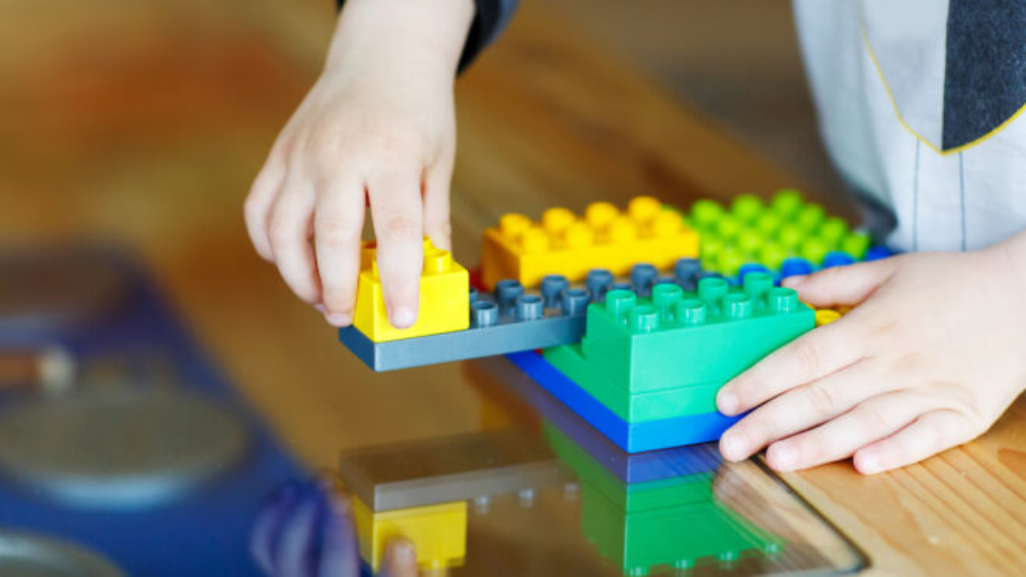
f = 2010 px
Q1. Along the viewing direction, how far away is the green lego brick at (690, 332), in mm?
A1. roughly 559 mm

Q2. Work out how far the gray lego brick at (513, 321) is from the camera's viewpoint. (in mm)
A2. roughly 581 mm

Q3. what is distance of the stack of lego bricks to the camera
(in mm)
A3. roughly 569 mm

